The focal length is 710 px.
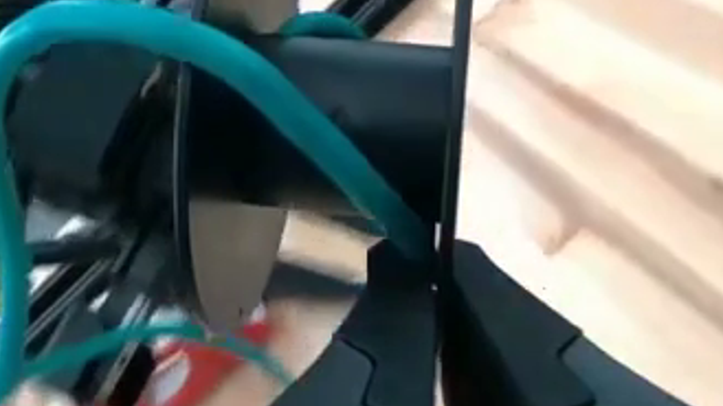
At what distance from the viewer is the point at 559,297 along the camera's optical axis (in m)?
0.377

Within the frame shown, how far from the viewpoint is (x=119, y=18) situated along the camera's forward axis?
87 millimetres

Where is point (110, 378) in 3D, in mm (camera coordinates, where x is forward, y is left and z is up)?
(466, 161, -112)

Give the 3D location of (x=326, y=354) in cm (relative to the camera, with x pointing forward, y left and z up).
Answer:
(7.0, 0.3, -1.5)

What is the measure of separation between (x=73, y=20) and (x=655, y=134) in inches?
14.42

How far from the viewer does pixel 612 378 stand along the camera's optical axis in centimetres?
6.6

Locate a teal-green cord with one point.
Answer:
(89,25)

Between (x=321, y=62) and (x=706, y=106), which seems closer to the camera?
(x=321, y=62)

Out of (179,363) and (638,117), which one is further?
(179,363)

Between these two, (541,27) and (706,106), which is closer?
(706,106)

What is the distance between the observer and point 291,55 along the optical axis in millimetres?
117

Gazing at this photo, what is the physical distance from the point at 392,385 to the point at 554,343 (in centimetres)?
1.9

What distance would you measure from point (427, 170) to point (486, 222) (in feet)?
1.104

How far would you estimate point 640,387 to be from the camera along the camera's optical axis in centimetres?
6.5

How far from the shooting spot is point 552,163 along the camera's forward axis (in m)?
0.432

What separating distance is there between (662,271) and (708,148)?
7.4 centimetres

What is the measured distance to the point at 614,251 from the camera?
0.372 meters

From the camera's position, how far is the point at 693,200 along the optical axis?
0.360 m
